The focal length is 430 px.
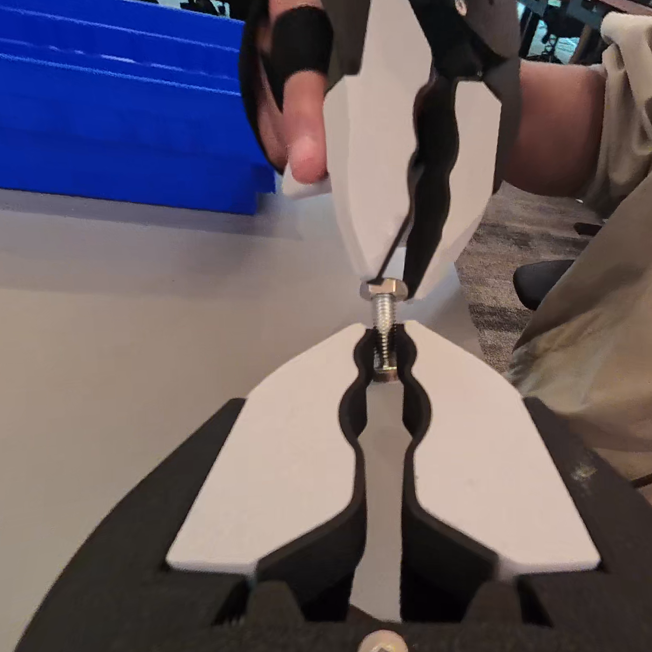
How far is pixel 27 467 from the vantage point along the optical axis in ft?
0.739

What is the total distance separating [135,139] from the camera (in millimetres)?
362

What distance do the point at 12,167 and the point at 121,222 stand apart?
0.282 feet

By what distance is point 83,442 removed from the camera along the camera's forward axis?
0.777ft

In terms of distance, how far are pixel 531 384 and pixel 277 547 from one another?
391mm

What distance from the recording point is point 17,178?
392 mm

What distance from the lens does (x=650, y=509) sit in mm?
61

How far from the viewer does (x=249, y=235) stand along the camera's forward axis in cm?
38.8

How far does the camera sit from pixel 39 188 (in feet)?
1.306

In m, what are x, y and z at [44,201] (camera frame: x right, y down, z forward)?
(-0.218, -0.096, 0.395)

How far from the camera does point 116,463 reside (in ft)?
0.750

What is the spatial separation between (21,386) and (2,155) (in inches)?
8.32

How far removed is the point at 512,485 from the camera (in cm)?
6.9

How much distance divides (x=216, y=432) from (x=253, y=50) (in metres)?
0.174

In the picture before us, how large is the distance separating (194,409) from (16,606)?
10.7 cm

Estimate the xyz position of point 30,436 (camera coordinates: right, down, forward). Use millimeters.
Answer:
(-144, 57, 238)

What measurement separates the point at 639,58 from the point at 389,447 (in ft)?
1.219

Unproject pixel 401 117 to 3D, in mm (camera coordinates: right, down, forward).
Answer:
(24, -62, 134)
